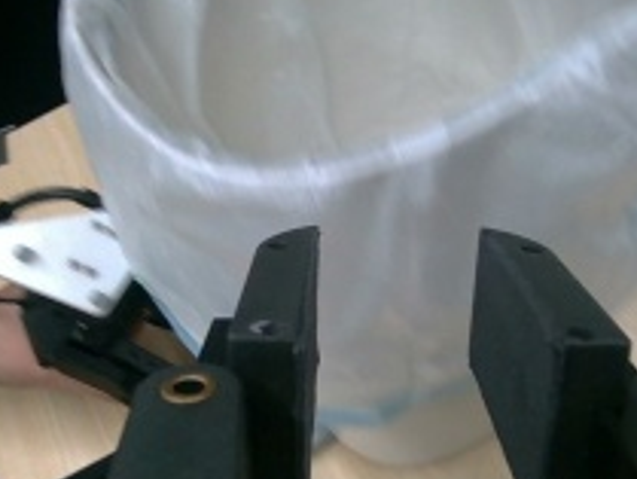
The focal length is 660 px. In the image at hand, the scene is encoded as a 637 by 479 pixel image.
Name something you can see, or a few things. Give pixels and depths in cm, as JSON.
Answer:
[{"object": "thin translucent plastic bag", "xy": [419, 96], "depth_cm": 38.6}]

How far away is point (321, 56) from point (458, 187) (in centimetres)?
19.6

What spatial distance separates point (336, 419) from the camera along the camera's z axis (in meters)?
0.243

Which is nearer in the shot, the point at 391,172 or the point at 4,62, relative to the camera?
the point at 391,172

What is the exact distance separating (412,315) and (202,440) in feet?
0.412

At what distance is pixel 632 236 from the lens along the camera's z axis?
200mm

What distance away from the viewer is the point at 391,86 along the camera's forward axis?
1.237ft

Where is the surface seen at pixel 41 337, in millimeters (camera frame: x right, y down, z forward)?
(-134, 47, 324)

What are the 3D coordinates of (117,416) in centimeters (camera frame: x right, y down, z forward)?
(-12.0, 10.6, 40.0)

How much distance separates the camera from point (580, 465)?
0.247 feet

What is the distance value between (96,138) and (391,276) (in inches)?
4.15

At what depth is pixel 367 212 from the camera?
0.157m

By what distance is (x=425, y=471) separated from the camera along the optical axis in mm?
346

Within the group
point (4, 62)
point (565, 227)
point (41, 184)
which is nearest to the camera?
point (565, 227)

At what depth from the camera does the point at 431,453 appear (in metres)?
0.331

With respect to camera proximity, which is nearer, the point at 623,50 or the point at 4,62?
the point at 623,50

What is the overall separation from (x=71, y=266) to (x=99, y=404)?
0.515 ft

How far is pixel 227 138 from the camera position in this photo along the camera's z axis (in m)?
0.298
